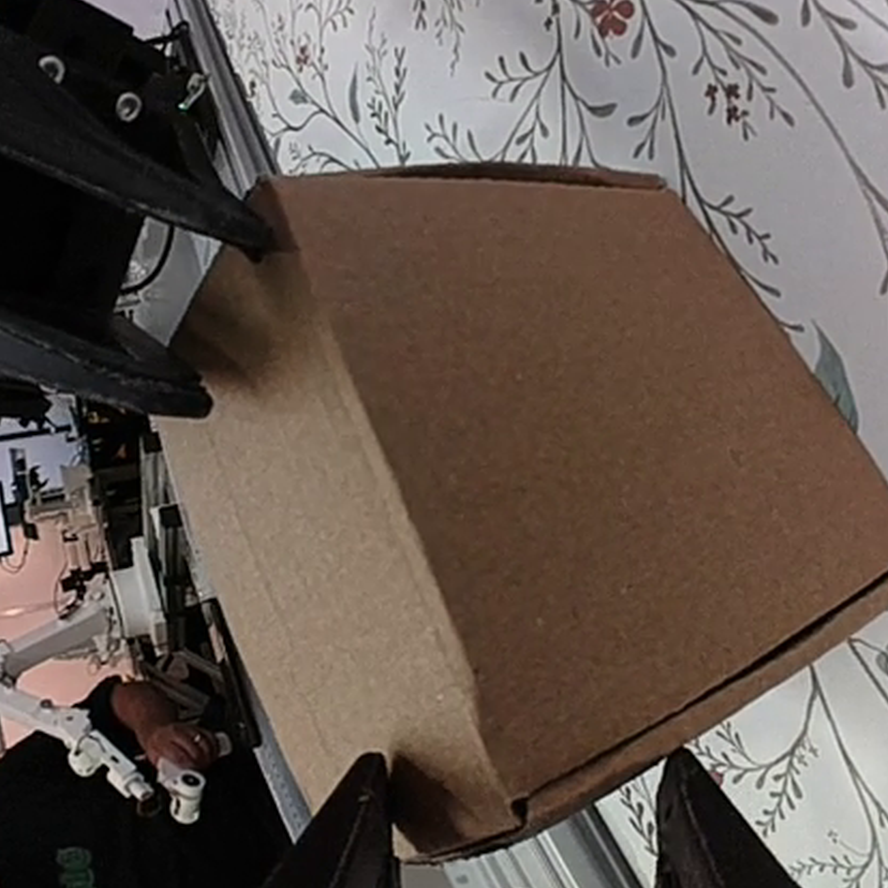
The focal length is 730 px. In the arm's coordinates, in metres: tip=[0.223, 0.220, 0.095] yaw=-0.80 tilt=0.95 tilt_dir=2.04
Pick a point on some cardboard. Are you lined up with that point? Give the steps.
Cardboard: pixel (528, 498)
Where the gripper would land if lowered vertically: (524, 784)
Gap right in the image ~ -0.006 m
Gap up in the image ~ 0.040 m
Image right, in the arm's axes = (cos(yaw), sin(yaw)) = (cos(-0.80), sin(-0.80)) = (0.697, -0.717)
Image up, in the arm's axes = (-sin(yaw), cos(yaw)) = (0.717, 0.697)
Move = gap right * image right + gap up * image up = -0.006 * (0.697, -0.717) + 0.040 * (0.717, 0.697) = (0.024, 0.032) m
Goal = tip + move = (0.223, 0.220) + (0.024, 0.032) = (0.247, 0.252) m
Length of the move = sqrt(0.024**2 + 0.032**2) = 0.040 m
Lined up (within 0.02 m)? 0.040 >= 0.02, so no
